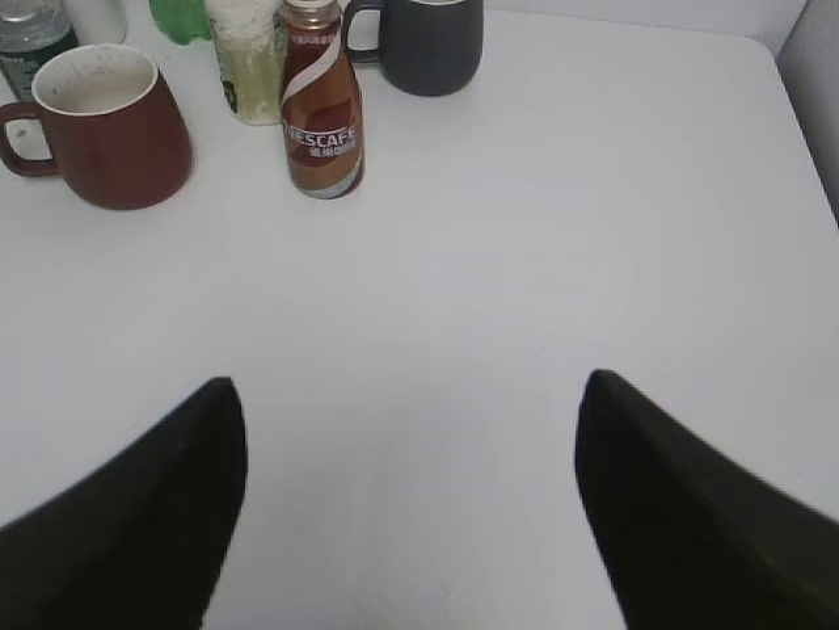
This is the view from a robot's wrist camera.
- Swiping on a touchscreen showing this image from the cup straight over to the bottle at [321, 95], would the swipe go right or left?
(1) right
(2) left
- 1
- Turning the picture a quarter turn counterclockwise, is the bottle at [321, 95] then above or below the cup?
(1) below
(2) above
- 2
